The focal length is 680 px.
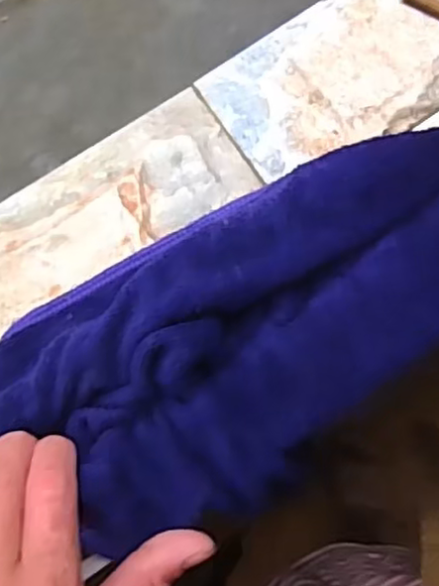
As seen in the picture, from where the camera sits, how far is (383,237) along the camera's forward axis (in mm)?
290

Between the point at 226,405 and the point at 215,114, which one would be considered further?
the point at 215,114

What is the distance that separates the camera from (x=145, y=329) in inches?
10.54

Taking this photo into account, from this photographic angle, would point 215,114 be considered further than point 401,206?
Yes

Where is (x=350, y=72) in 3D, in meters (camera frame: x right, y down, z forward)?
(0.063, -0.107, 0.323)

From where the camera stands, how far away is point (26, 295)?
309mm

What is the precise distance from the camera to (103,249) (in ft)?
1.020

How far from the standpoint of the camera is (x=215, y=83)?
0.329 m

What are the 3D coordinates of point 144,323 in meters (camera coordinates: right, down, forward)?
(-0.030, 0.012, 0.268)

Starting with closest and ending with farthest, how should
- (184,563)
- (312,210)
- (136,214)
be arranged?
(184,563)
(312,210)
(136,214)

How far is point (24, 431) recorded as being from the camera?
272 mm

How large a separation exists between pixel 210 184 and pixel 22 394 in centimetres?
12.8

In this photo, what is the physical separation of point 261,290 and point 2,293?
0.395 feet

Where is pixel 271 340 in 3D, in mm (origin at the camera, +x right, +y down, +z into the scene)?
(21, 18, 277)

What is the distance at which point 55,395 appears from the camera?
271mm

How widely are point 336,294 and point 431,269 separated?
41 millimetres

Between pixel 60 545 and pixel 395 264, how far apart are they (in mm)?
170

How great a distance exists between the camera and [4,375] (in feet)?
0.962

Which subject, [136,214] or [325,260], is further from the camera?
[136,214]

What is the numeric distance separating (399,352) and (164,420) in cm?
9.9

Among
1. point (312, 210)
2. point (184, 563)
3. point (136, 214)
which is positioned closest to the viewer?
point (184, 563)

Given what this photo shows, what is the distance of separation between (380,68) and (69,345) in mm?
196

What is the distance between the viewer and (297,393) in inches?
10.88
